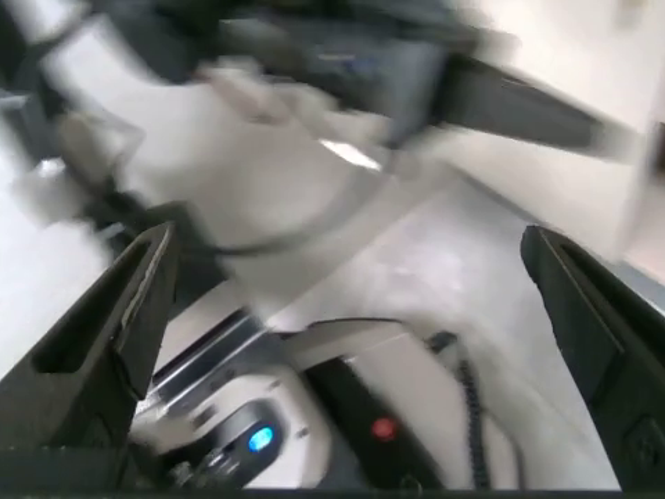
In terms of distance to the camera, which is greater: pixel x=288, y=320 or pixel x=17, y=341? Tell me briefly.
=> Pixel x=288, y=320.
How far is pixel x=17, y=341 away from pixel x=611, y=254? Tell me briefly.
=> Approximately 101.1 cm.
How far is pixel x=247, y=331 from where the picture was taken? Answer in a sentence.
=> It's 66.1 cm away.
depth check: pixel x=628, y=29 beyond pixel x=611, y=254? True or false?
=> False.
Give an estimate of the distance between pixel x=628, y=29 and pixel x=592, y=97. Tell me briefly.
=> Roughly 10.4 cm in a straight line.
